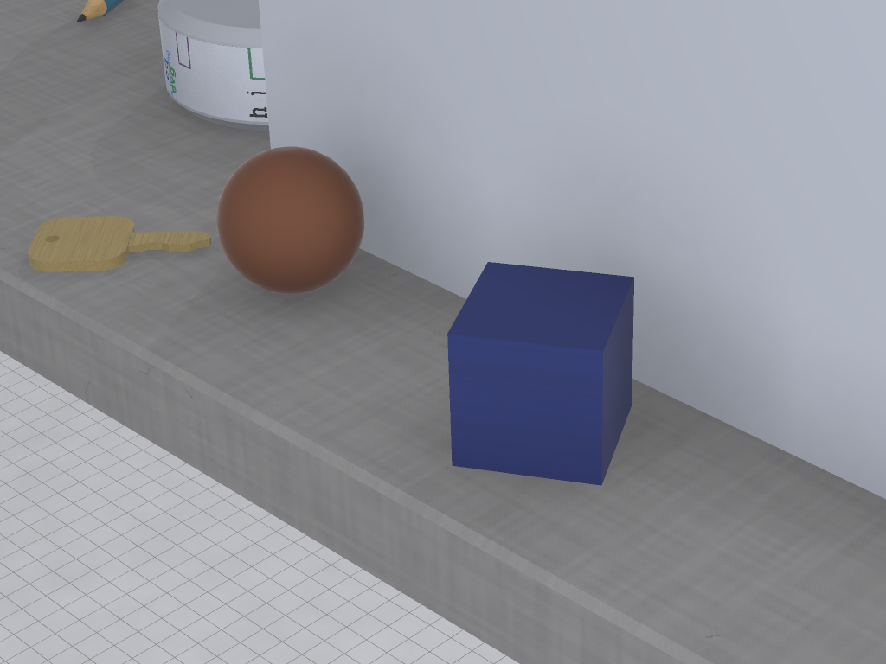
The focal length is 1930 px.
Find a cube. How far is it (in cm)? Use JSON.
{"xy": [542, 372], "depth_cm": 43.1}
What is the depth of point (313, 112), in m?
0.54
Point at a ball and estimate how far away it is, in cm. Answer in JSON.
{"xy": [290, 220], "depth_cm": 50.1}
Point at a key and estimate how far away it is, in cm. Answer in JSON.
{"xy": [101, 243], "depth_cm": 54.9}
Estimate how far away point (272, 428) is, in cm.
47.0
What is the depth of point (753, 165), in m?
0.43
